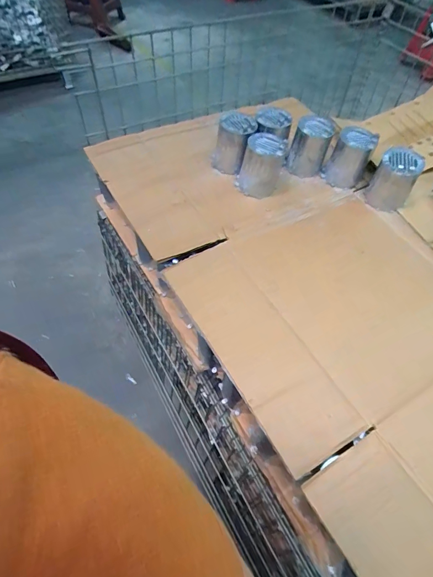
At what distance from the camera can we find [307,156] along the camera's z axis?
0.869 m

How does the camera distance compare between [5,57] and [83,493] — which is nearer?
[83,493]

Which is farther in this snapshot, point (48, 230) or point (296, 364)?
point (48, 230)

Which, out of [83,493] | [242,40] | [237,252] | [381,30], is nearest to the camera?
[83,493]

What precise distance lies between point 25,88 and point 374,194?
2.198 metres

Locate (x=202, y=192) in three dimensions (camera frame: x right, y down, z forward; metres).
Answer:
(-0.032, -0.219, 0.831)

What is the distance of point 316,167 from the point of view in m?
0.899

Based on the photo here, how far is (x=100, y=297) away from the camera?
4.583ft

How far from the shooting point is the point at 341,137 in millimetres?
807

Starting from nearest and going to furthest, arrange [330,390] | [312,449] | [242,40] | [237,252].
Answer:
1. [312,449]
2. [330,390]
3. [237,252]
4. [242,40]

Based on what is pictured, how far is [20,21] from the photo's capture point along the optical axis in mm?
2139

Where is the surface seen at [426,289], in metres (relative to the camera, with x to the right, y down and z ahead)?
(0.416, 0.002, 0.723)

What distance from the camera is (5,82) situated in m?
2.087

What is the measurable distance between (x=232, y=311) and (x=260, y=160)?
333 millimetres

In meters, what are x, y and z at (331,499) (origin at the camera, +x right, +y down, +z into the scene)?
(0.157, 0.290, 0.500)

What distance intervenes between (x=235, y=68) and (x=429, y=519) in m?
1.070

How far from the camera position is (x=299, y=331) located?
65.9cm

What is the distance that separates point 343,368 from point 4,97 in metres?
2.440

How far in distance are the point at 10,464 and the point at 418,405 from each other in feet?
2.054

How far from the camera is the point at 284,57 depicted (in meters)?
1.071

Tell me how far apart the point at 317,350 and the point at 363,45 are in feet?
3.350

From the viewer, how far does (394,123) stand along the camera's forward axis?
0.988 m

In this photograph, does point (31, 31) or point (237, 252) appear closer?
point (237, 252)
